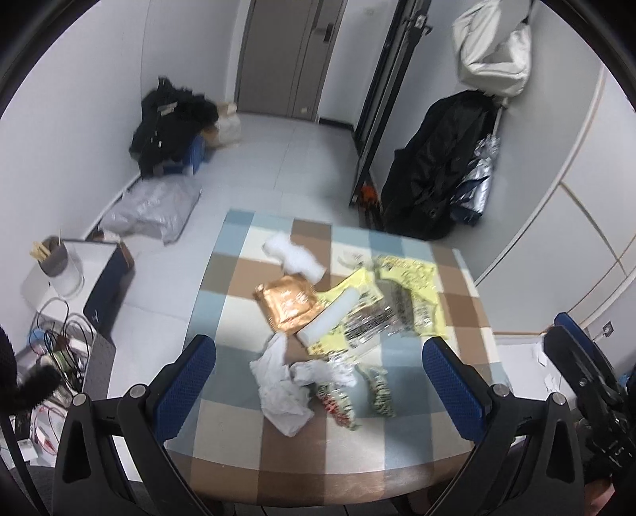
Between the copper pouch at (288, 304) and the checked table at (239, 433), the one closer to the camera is the checked table.
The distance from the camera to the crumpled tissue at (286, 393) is 20 centimeters.
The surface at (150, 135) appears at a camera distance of 71 centimeters.
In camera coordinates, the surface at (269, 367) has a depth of 21 centimeters.
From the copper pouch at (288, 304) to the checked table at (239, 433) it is 15 centimeters.
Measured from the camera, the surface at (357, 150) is 178 centimeters away.
